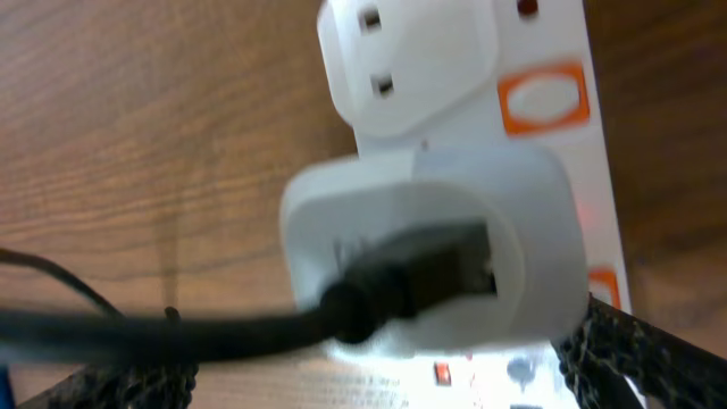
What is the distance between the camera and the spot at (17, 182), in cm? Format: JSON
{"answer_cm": 23.8}
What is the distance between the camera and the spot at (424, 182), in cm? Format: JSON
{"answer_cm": 7.5}
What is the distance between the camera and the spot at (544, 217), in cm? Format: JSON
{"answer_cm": 7.0}
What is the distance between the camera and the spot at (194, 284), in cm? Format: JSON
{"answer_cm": 19.0}
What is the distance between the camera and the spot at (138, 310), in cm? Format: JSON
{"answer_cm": 21.0}
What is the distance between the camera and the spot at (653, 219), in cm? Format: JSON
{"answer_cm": 11.1}
